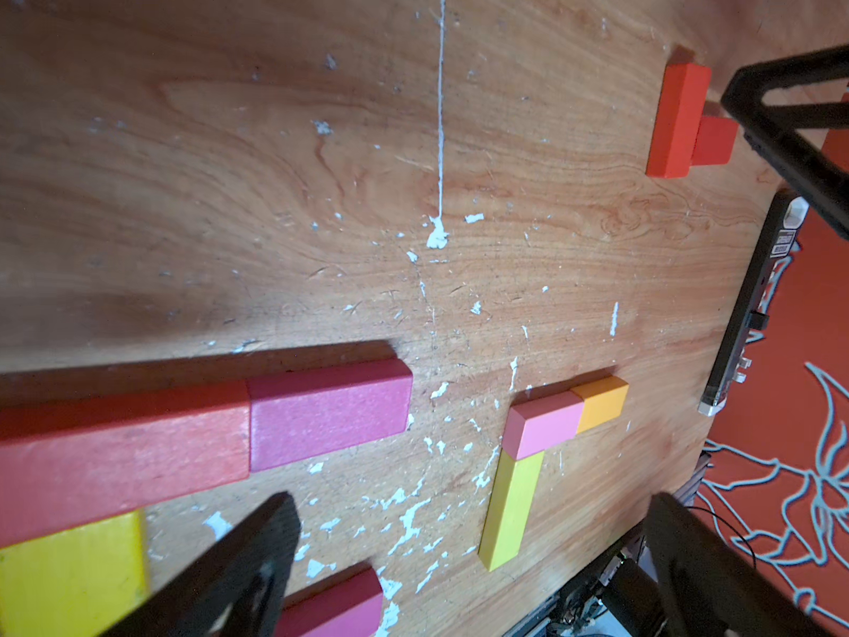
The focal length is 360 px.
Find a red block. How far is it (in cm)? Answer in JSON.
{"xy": [55, 465], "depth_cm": 9.2}
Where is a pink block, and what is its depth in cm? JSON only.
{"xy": [328, 410], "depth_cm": 13.3}
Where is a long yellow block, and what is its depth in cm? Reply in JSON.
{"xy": [515, 481], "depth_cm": 23.3}
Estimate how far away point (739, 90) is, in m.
0.18
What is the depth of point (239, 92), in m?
0.10
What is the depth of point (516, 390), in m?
0.22
